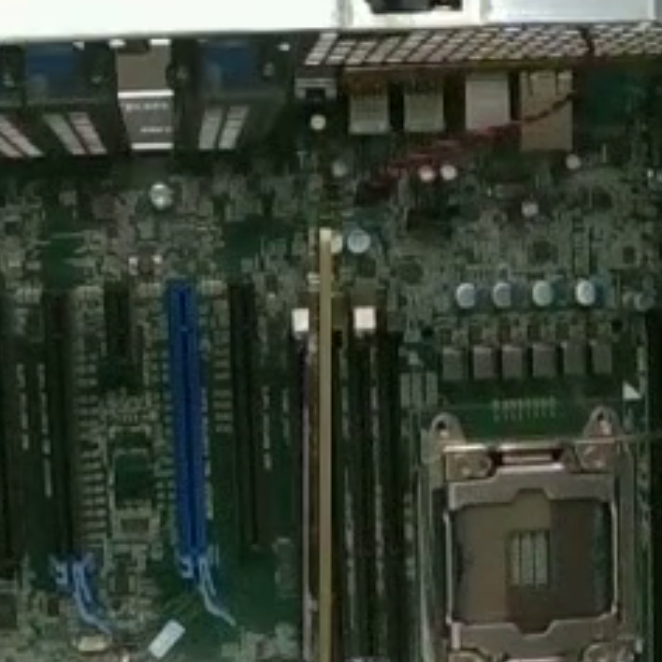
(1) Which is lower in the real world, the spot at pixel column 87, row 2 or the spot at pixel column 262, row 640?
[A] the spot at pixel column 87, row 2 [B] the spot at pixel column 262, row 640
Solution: [B]
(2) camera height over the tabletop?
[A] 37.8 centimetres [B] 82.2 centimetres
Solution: [A]
